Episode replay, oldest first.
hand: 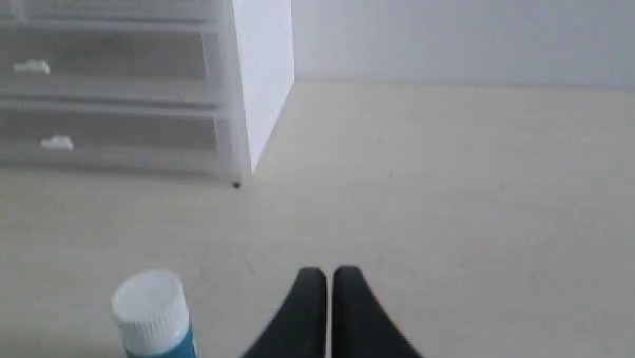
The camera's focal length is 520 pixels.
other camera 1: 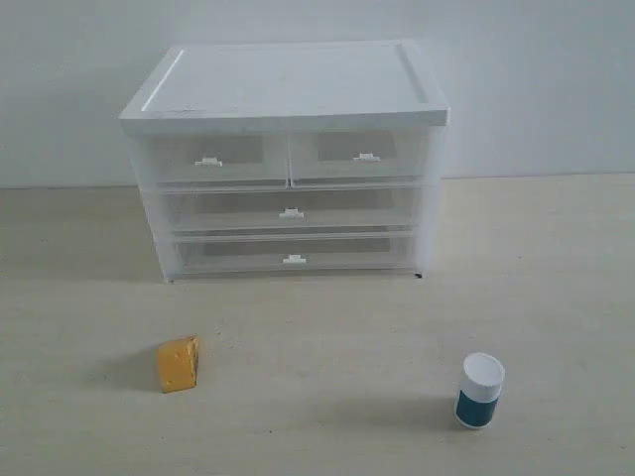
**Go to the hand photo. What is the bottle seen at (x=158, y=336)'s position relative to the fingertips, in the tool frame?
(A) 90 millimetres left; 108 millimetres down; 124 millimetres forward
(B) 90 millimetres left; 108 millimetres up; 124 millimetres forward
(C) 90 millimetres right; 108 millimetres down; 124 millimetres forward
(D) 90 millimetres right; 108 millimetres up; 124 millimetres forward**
A

